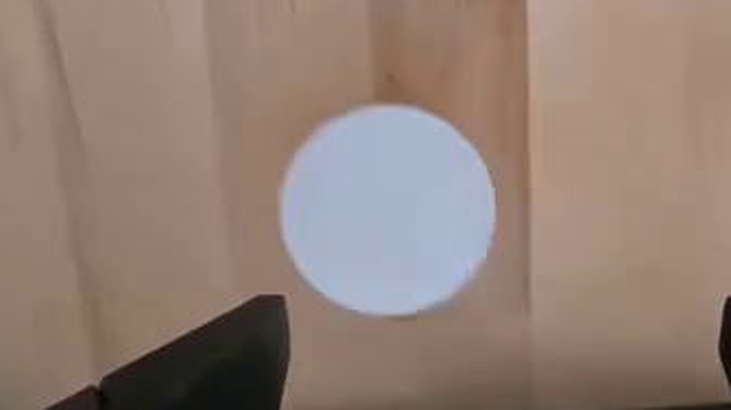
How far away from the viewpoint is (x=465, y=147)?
14.2 centimetres

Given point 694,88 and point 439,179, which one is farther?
point 694,88

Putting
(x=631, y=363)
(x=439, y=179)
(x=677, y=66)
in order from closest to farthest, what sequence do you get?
(x=439, y=179), (x=677, y=66), (x=631, y=363)

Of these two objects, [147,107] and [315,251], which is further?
[147,107]

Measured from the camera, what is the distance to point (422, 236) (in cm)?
14.8

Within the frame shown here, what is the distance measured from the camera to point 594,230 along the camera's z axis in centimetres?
21.3

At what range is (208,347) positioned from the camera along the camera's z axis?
0.287 ft

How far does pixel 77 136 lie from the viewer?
0.213 meters

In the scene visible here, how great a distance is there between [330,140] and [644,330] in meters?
0.134

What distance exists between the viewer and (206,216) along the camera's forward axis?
217 mm

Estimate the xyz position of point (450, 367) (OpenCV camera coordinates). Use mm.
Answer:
(28, 52, 225)

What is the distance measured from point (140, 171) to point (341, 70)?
66 mm

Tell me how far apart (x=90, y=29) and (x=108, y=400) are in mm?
157

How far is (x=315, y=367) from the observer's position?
22.6 centimetres

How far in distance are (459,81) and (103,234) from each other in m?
0.114

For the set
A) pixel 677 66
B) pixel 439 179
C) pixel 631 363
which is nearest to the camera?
pixel 439 179

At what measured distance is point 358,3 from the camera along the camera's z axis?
0.202m

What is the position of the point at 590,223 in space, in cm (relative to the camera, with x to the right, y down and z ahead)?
(7.0, 0.6, 21.3)

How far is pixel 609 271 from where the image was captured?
21.6 centimetres

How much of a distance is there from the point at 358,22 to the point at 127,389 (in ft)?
0.482

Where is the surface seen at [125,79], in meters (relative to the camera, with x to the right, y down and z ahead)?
(-0.067, -0.036, 0.209)

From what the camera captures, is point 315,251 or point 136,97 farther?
point 136,97

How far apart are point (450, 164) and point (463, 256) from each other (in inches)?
0.77
